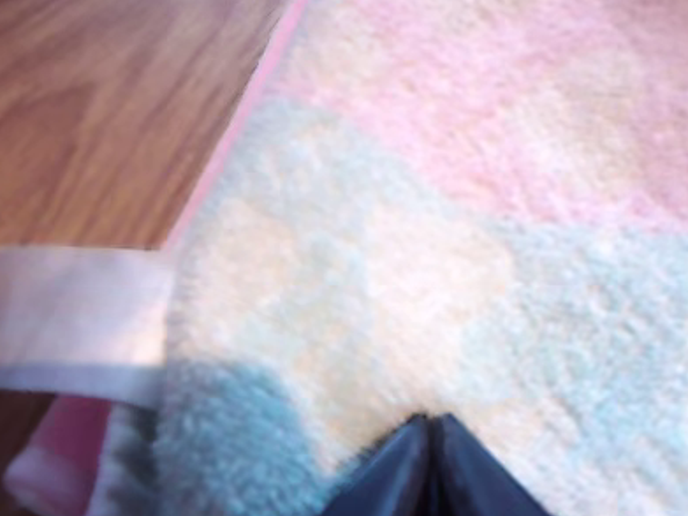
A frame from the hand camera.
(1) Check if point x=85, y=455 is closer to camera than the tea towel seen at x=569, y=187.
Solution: yes
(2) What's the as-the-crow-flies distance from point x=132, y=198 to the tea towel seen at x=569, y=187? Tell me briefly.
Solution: Straight line: 8.8 cm.
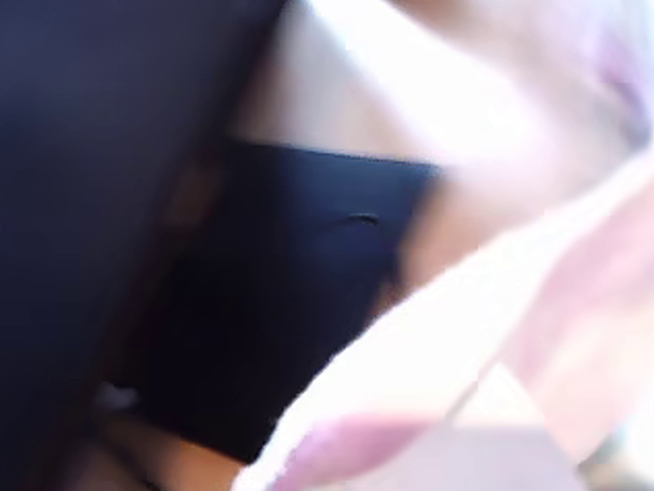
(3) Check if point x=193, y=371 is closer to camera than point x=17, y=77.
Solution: no
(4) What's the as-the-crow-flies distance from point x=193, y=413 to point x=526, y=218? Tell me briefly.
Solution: Straight line: 19.9 cm.
